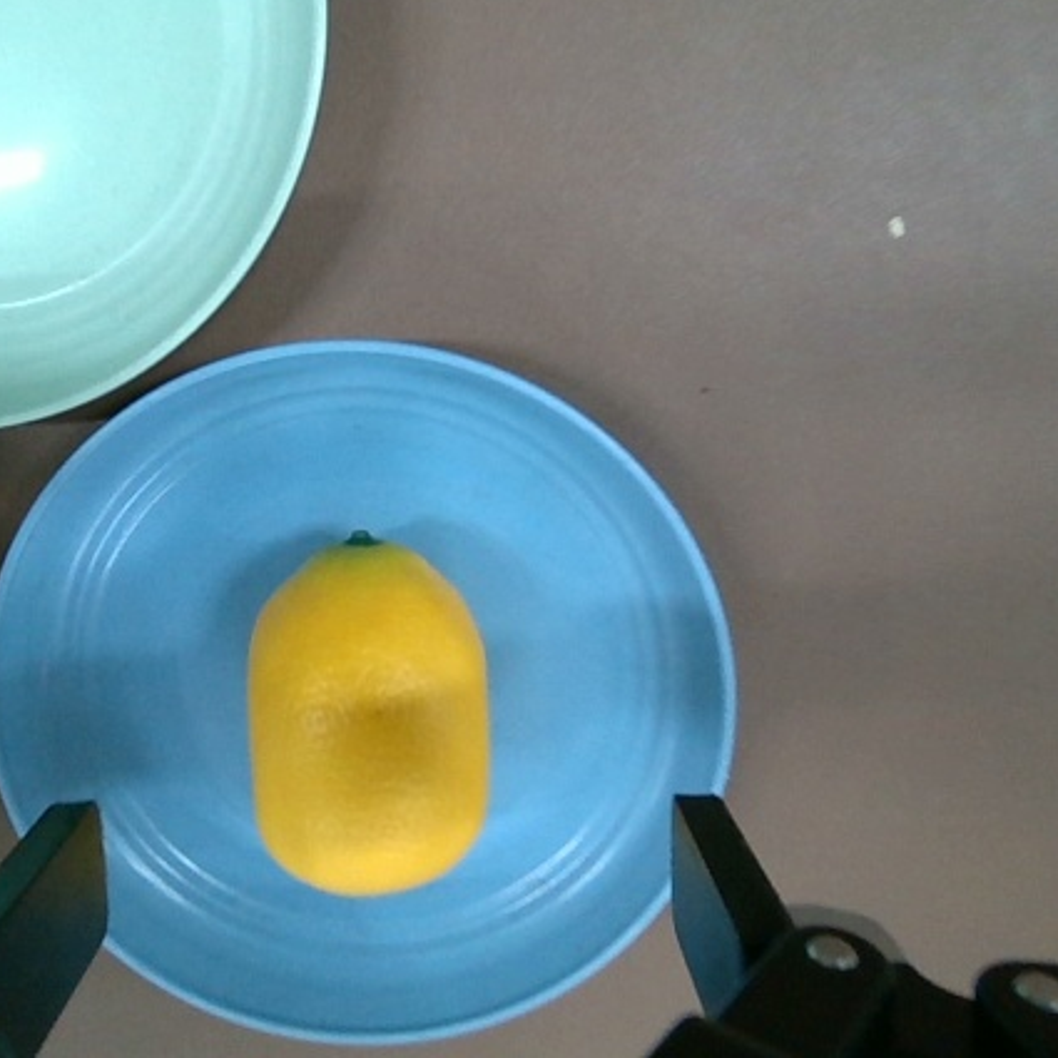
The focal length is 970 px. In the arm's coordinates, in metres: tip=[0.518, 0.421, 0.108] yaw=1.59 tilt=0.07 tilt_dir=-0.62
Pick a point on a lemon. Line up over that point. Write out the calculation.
Lemon: at (364, 673)
Where the gripper would land: (409, 700)
Gap right in the picture ≈ -0.010 m
Gap up in the picture ≈ 0.006 m
Picture right, in the arm's axes = (cos(yaw), sin(yaw)) = (cos(1.59), sin(1.59)) = (-0.019, 1.000)
Picture up, in the arm's axes = (-sin(yaw), cos(yaw)) = (-1.000, -0.019)
Move = gap right · picture right + gap up · picture up = -0.010 · (-0.019, 1.000) + 0.006 · (-1.000, -0.019) = (-0.006, -0.010) m
New position = tip + move = (0.518, 0.421) + (-0.006, -0.010) = (0.512, 0.411) m
Length of the move = √((-0.006)² + (-0.010)²) = 0.012 m
Lined up to begin with (within 0.02 m)? 0.012 < 0.02, so yes
